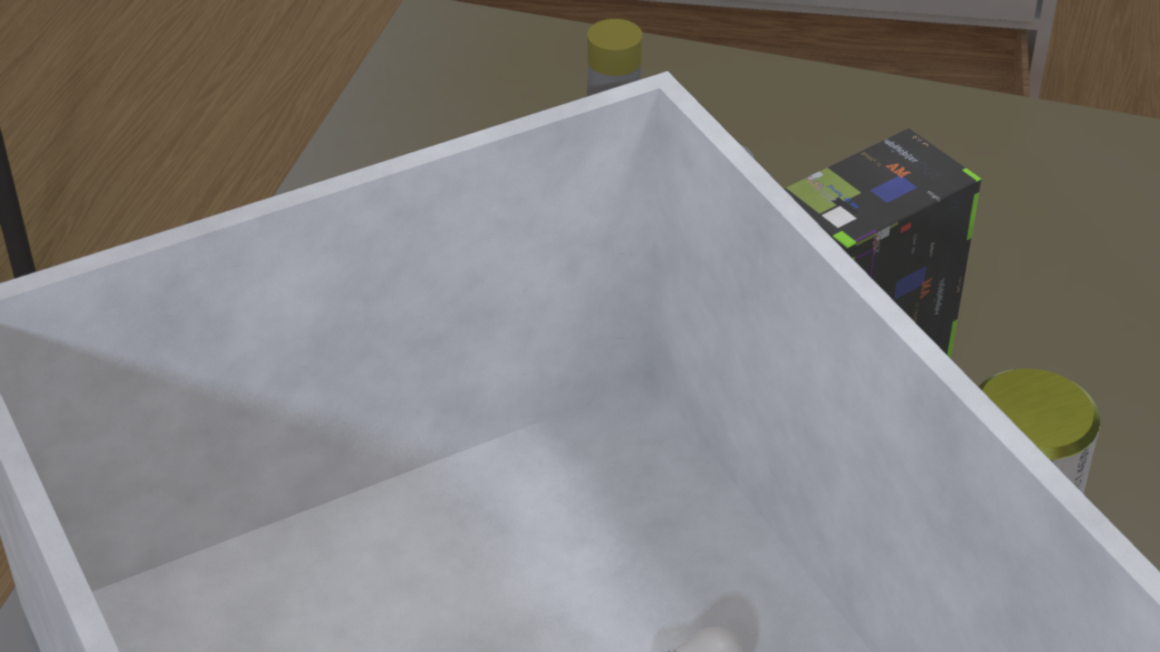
1. The point at (265, 61) or the point at (537, 340): which one is farther away from the camera?
The point at (265, 61).
2. What is the Euclidean distance between the point at (724, 434) and the point at (219, 312)? Report lengths in mm.
302 millimetres.
3. How far is the point at (585, 522) to the point at (46, 259)? Report lengths in mm.
1650 millimetres.
